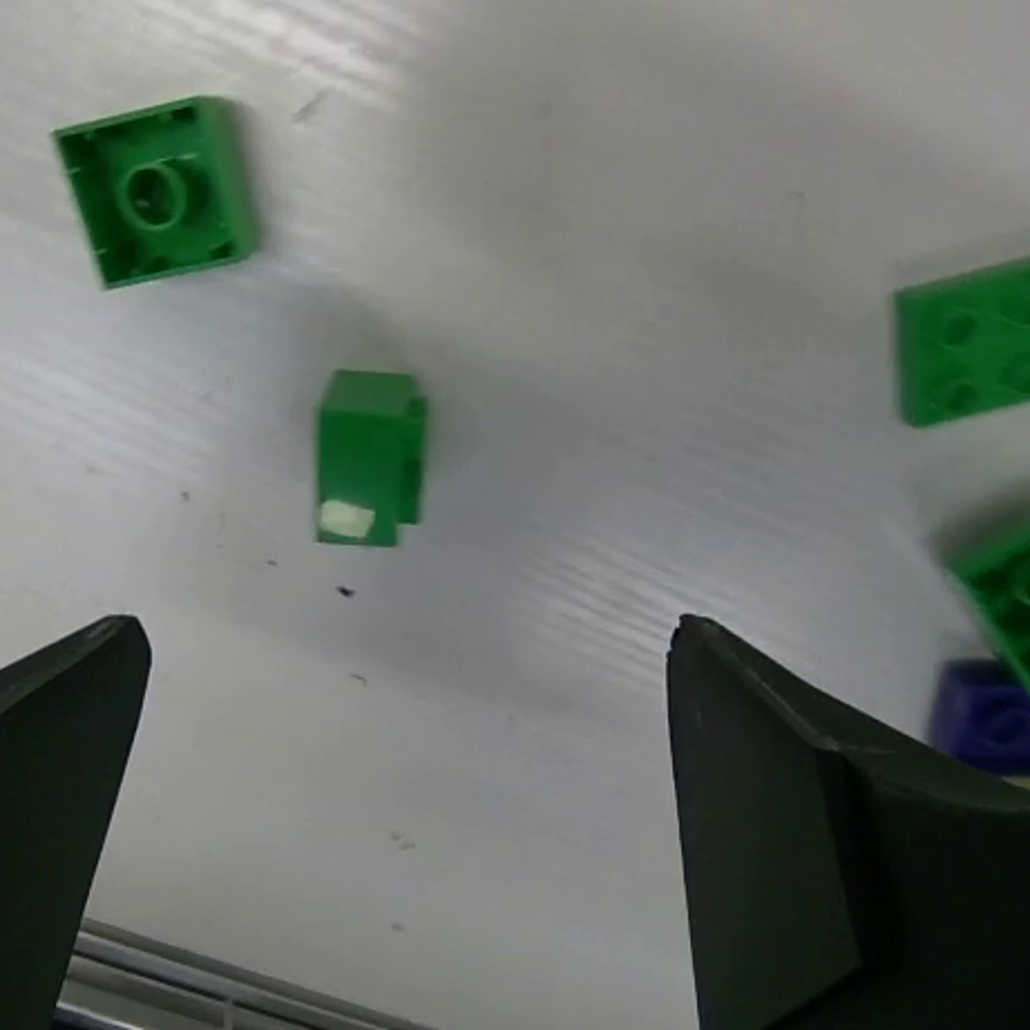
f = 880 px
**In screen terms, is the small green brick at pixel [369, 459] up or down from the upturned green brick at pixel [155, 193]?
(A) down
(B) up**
(A)

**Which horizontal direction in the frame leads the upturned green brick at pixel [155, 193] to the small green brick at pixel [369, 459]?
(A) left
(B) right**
(B)

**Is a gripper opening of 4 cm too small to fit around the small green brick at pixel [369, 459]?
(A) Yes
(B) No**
(B)

